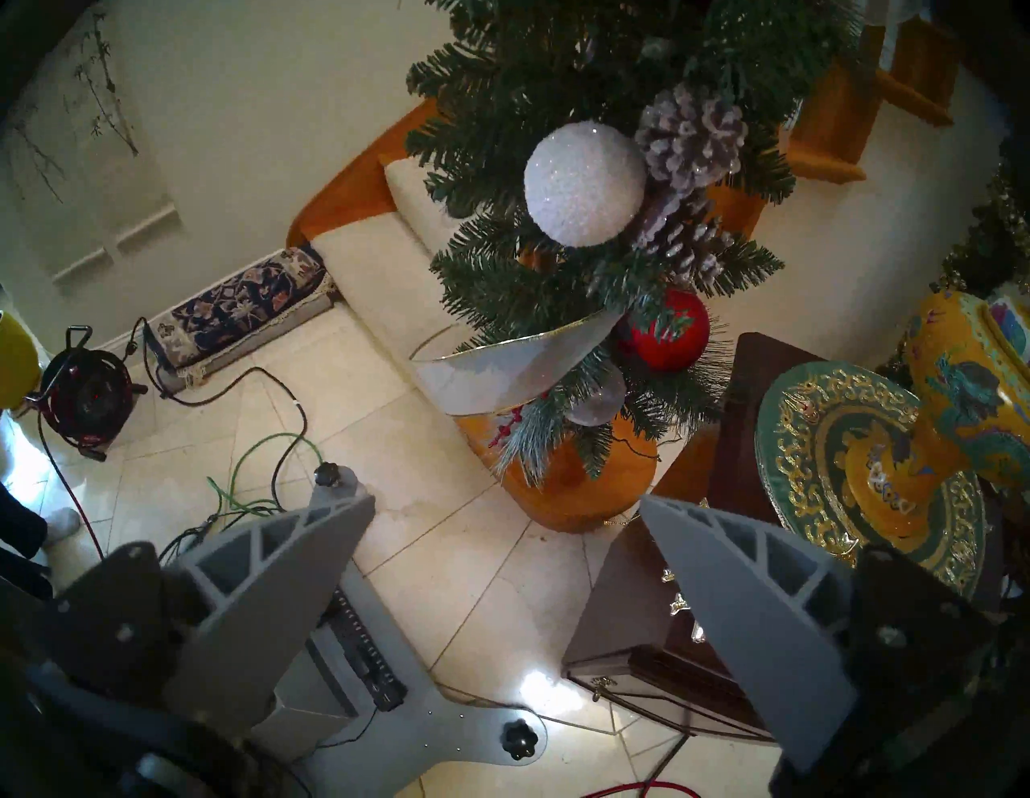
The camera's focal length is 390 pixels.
**Question:** In this picture, how far from the camera is the ornament near (584, 175)?
**Answer:** 7.5 inches

**Question:** For a 6 inches opening, is the ornament near (584, 175) narrow enough? Answer yes or no.
**Answer:** yes

**Question:** depth from camera for the red ball
**Answer:** 12.0 inches

**Question:** Measure the ornament near (584, 175) to the red ball near (670, 353), straight line.
**Answer:** 6.4 inches

